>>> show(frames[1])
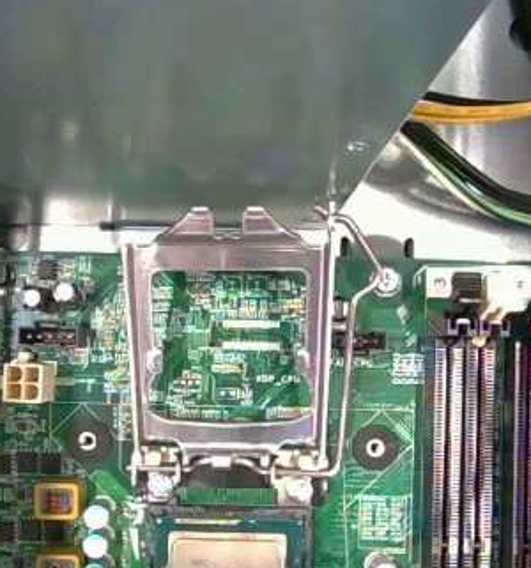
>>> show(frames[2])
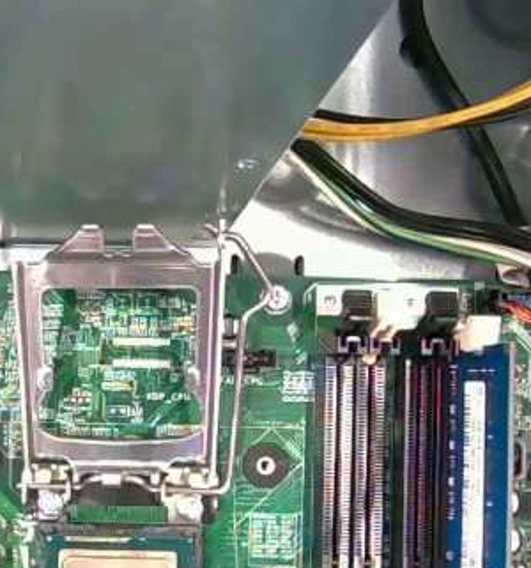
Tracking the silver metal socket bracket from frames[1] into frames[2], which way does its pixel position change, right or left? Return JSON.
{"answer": "left"}
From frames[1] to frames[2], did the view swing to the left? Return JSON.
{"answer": "no"}
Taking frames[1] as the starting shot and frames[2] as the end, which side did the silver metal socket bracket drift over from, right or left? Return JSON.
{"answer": "right"}
